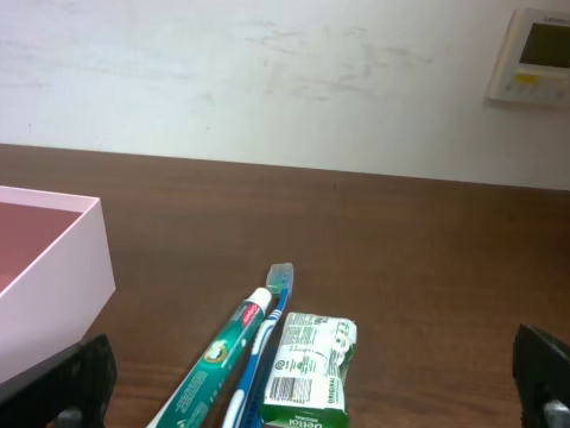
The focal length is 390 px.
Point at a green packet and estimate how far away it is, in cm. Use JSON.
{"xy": [303, 403], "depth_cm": 23.2}
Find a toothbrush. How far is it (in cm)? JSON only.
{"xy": [279, 284], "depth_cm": 35.2}
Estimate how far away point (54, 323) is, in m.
0.253
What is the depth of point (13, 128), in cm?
57.5
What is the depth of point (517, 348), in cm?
8.6
